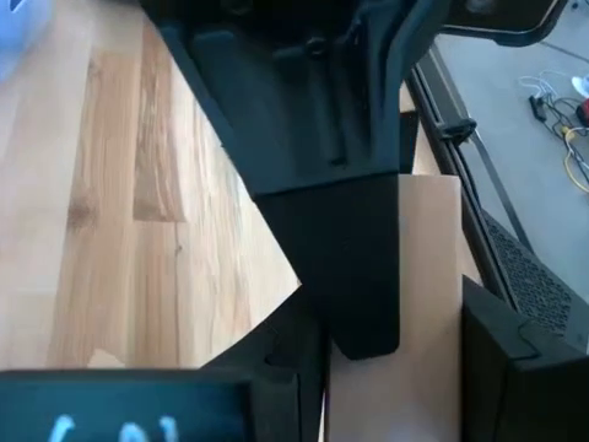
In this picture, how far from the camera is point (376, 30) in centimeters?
Around 7.4 centimeters.
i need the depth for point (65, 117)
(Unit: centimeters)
Its depth is about 36.0 centimeters.
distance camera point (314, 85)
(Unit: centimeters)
Roughly 7.9 centimeters from the viewpoint.
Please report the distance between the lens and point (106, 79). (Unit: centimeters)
It's 39.8 centimeters away.
